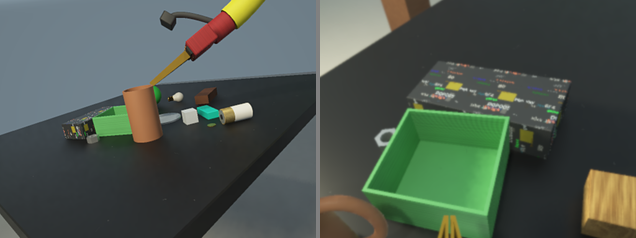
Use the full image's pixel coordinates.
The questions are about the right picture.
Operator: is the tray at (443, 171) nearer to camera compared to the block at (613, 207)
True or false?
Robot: False
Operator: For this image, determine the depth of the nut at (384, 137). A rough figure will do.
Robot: 312 mm
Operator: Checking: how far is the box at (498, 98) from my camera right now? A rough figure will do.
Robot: 290 mm
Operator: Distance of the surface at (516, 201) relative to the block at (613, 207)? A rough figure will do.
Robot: 76 mm
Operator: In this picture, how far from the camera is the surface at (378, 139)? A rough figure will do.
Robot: 303 mm
